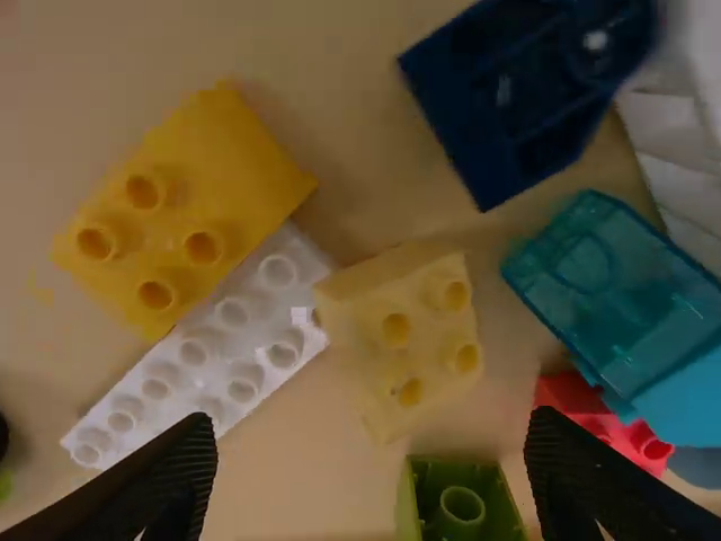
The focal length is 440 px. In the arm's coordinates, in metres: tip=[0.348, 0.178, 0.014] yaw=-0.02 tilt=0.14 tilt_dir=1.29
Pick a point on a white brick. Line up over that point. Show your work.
White brick: pixel (215, 351)
Spot straight below the gripper: (370, 402)
Gap right in the picture ≈ -0.042 m
Gap up in the picture ≈ 0.005 m
Picture right, in the arm's axes = (cos(yaw), sin(yaw)) = (cos(-0.02), sin(-0.02)) = (1.000, -0.020)
Picture up, in the arm's axes = (-sin(yaw), cos(yaw)) = (0.020, 1.000)
Move = gap right × picture right + gap up × picture up = -0.042 × (1.000, -0.020) + 0.005 × (0.020, 1.000) = (-0.042, 0.006) m
New position = tip + move = (0.348, 0.178) + (-0.042, 0.006) = (0.306, 0.184) m
Length of the move = √((-0.042)² + 0.006²) = 0.042 m
Lined up before moving (within 0.02 m)? 0.042 ≥ 0.02, so no
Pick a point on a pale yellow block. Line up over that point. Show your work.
Pale yellow block: pixel (397, 339)
Spot straight below the gripper: (370, 402)
Gap right in the picture ≈ 0.007 m
Gap up in the picture ≈ 0.016 m
Picture right, in the arm's axes = (cos(yaw), sin(yaw)) = (cos(-0.02), sin(-0.02)) = (1.000, -0.020)
Picture up, in the arm's axes = (-sin(yaw), cos(yaw)) = (0.020, 1.000)
Move = gap right × picture right + gap up × picture up = 0.007 × (1.000, -0.020) + 0.016 × (0.020, 1.000) = (0.007, 0.016) m
New position = tip + move = (0.348, 0.178) + (0.007, 0.016) = (0.355, 0.194) m
Length of the move = √(0.007² + 0.016²) = 0.017 m
Lined up before moving (within 0.02 m)? 0.017 < 0.02, so yes
